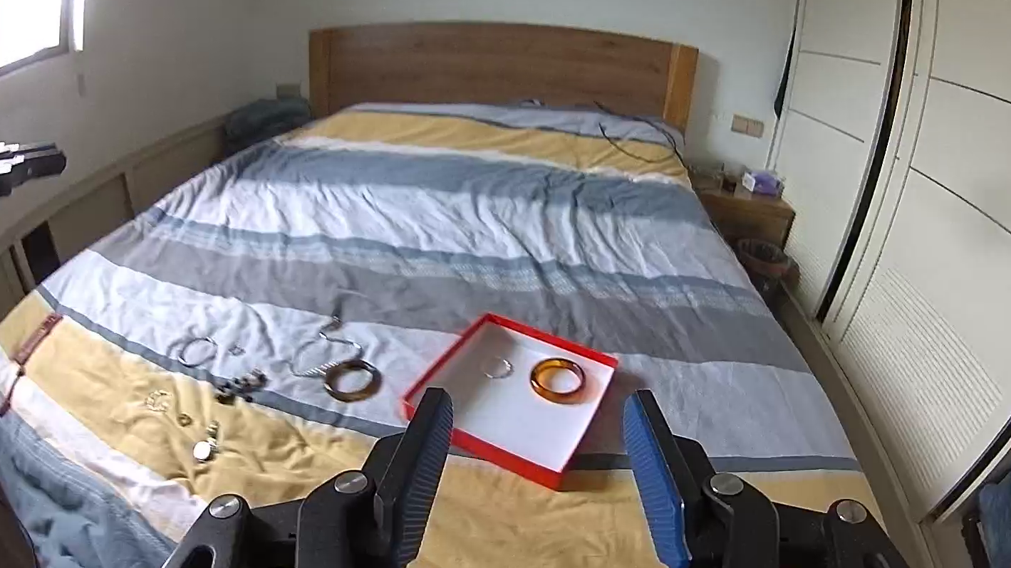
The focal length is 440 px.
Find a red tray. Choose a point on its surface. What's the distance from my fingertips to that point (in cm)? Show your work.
Where the fingertips would meet: pixel (542, 407), depth ≈ 12.9 cm
Red tray: pixel (500, 453), depth ≈ 44.6 cm
Ahead = object depth - fingertip depth = 44.6 - 12.9 = 31.7 cm
Right of the fingertips ≈ -4.2 cm
Down from the fingertips ≈ 14.1 cm
Total distance = sqrt(ahead^2 + right^2 + down^2) = sqrt(31.7^2 + (-4.2)^2 + 14.1^2) = 34.9 cm
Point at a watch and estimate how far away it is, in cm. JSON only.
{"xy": [206, 446], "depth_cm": 40.2}
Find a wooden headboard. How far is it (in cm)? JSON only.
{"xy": [500, 69], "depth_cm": 178.5}
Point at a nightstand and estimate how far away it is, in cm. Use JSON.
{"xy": [745, 210], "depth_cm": 169.4}
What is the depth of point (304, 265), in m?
0.769
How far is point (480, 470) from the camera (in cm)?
45.7
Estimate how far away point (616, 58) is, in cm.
172.3
